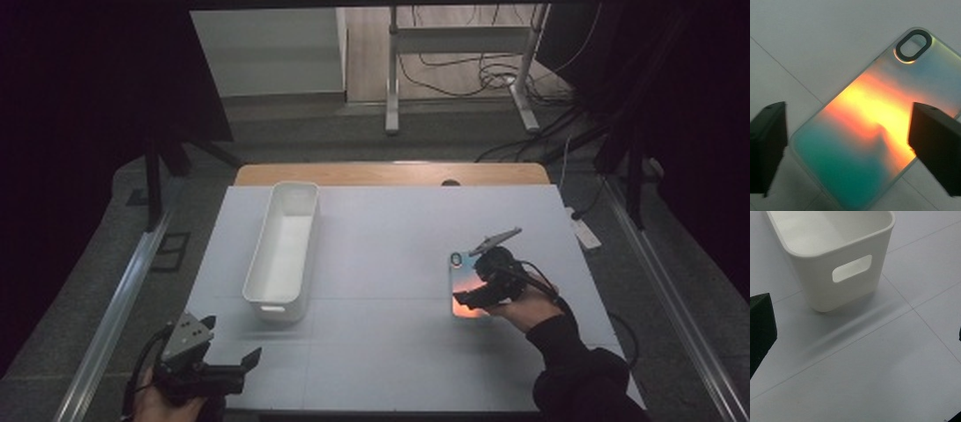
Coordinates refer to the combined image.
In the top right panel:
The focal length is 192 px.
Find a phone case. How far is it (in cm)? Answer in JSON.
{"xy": [882, 119], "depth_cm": 15.0}
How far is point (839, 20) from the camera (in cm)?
17.3
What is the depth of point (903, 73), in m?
0.158
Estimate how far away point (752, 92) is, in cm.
16.2
